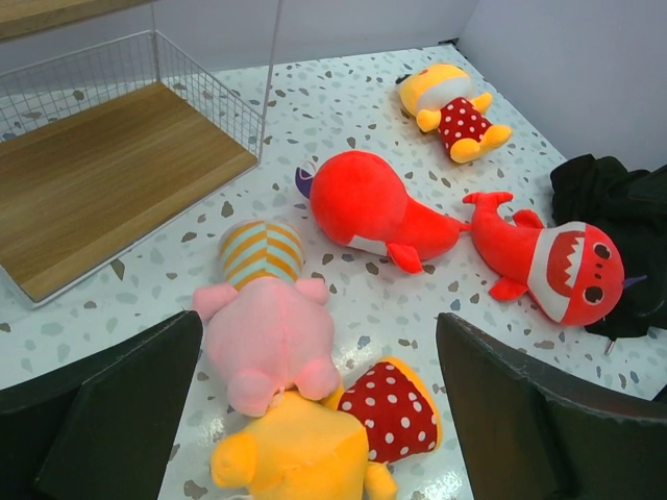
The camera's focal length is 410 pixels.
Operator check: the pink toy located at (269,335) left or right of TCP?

left

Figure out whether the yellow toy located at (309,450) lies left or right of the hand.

left

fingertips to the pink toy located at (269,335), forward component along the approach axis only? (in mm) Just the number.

88

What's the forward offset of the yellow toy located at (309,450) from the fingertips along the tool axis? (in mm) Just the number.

7

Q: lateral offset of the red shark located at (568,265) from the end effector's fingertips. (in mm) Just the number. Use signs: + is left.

-279

